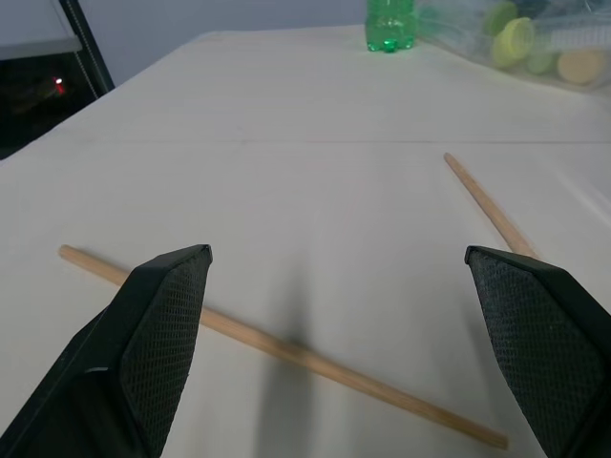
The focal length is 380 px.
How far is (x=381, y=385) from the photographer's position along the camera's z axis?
13.7 cm

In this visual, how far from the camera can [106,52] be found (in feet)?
2.999

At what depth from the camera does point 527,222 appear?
0.197m

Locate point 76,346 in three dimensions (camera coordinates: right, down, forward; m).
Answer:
(-0.038, 0.019, 0.062)

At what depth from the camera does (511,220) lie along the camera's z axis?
0.199 meters

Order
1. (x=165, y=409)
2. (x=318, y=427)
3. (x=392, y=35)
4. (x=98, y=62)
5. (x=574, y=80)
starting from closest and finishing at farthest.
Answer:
(x=165, y=409) → (x=318, y=427) → (x=574, y=80) → (x=392, y=35) → (x=98, y=62)

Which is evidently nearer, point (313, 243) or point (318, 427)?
point (318, 427)

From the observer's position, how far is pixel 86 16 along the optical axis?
2.887ft

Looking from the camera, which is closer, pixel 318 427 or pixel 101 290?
pixel 318 427

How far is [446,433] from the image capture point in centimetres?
12.2

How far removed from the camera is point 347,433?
0.413ft

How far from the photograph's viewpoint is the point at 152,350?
66mm

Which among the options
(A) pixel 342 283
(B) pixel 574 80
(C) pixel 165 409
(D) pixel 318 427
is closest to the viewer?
(C) pixel 165 409

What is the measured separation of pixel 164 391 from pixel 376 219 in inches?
6.32

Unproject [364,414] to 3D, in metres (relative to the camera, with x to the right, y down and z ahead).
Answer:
(0.020, 0.064, 0.130)

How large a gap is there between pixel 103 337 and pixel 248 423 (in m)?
0.088

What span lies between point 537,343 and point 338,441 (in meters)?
0.079

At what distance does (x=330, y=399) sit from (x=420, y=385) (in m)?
0.033

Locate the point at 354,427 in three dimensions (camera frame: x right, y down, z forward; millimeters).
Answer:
(16, 67, 127)

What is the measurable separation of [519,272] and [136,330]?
7.5cm

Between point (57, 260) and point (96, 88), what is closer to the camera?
point (57, 260)

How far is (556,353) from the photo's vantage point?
0.067m
